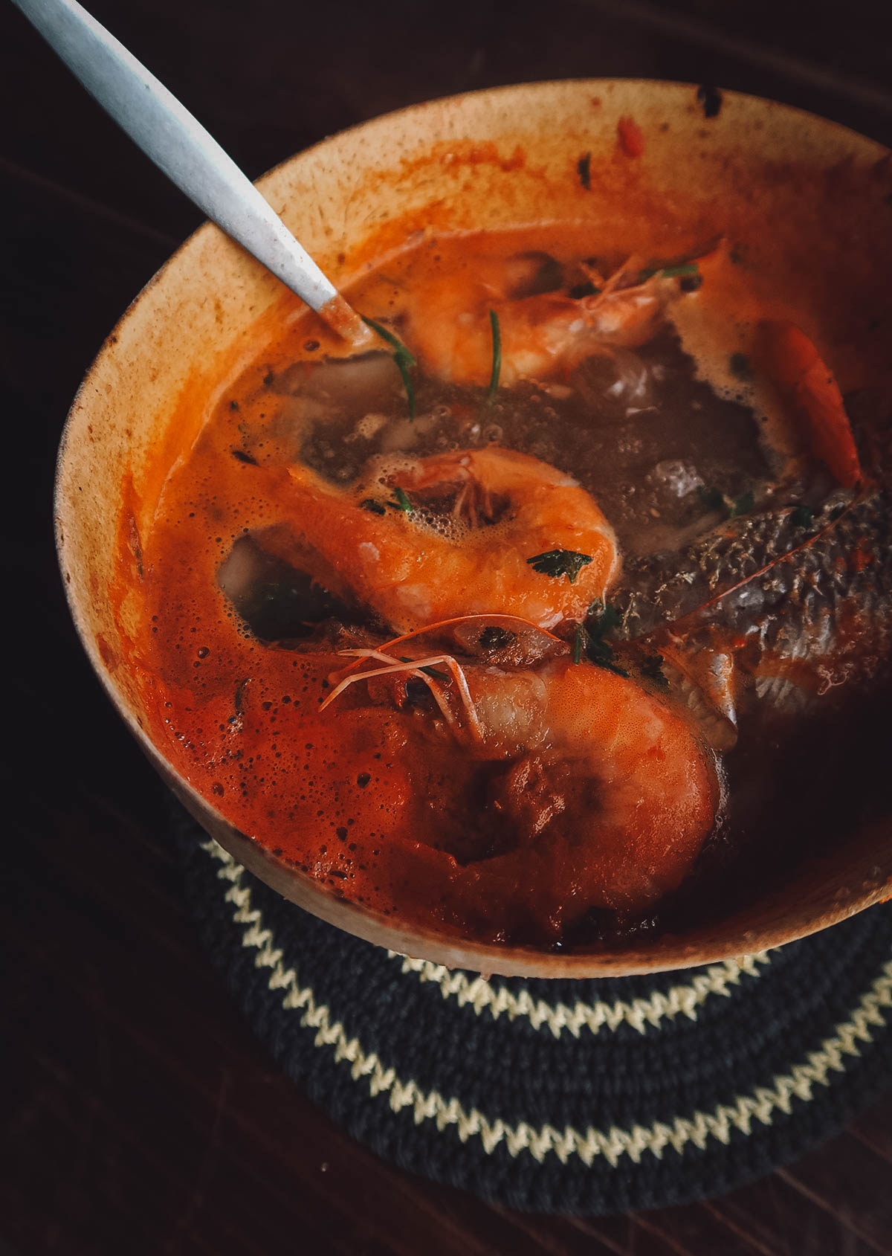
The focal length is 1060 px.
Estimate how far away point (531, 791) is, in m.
0.221
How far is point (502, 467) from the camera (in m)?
0.249
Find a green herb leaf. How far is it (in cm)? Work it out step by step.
Position in the image: (398, 359)
Opposite edges: (363, 314), (413, 419)
Apparent size = sqrt((413 - 363)^2 + (419 - 314)^2) = 116 px
Real size: about 2.9 cm
Distance from the camera = focal length * real size / apparent size = 1060 * 2.9 / 116 = 26.5 cm
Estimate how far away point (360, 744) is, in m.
0.222
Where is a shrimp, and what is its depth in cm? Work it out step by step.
Position in the image: (577, 789)
Opposite edges: (404, 642), (671, 891)
Apparent size = sqrt((671 - 404)^2 + (891 - 642)^2) = 365 px
Real size: about 7.6 cm
Distance from the camera = focal length * real size / apparent size = 1060 * 7.6 / 365 = 22.1 cm
